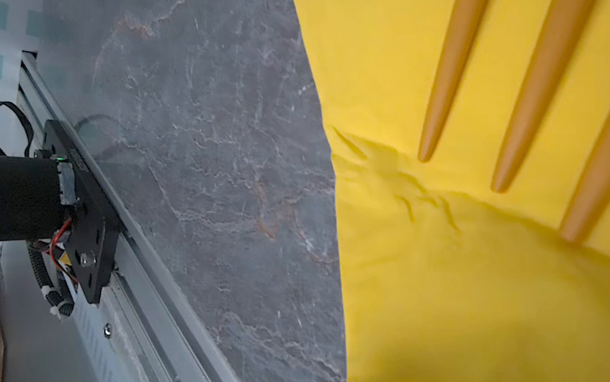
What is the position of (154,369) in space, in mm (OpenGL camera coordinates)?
(-87, -99, -257)

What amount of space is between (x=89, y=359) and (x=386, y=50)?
0.330 m

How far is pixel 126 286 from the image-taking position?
29.8 cm

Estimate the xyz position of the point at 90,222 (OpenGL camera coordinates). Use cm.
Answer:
(-15.3, -2.2, -32.1)

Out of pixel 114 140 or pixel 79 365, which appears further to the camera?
pixel 79 365

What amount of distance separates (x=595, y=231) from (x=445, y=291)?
0.122ft

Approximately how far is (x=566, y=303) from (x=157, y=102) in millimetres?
239

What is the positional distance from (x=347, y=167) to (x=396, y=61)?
3.4 cm

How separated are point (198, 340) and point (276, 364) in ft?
0.213

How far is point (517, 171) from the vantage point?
3.78 inches

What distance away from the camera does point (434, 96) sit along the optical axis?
0.371ft

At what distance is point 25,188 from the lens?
33.0cm

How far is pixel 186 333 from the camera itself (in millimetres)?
230

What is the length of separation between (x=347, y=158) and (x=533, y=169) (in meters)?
0.059

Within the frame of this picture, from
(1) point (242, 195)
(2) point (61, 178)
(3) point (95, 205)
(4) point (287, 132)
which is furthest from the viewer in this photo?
(2) point (61, 178)

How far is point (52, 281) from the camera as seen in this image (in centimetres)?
42.7

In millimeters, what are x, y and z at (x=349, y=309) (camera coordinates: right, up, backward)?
(14, -35, -129)

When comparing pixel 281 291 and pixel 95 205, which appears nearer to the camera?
pixel 281 291

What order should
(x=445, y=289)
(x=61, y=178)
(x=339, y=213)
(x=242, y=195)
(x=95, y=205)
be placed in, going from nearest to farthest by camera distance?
(x=445, y=289) < (x=339, y=213) < (x=242, y=195) < (x=95, y=205) < (x=61, y=178)

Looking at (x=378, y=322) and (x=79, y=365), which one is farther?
(x=79, y=365)

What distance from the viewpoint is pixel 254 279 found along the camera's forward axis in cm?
18.2

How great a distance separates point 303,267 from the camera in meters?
0.158

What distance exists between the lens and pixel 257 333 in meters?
0.180
